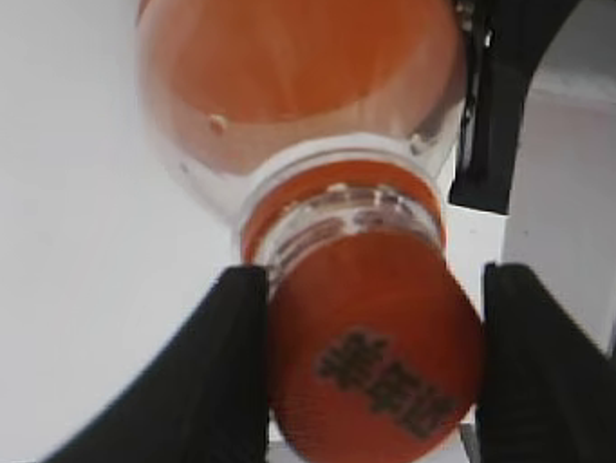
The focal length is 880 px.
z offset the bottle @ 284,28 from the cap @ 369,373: 3.0 centimetres
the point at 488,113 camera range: 20.1 centimetres
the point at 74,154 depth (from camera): 39.1 centimetres
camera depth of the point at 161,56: 14.8 centimetres
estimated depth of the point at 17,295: 44.0 centimetres
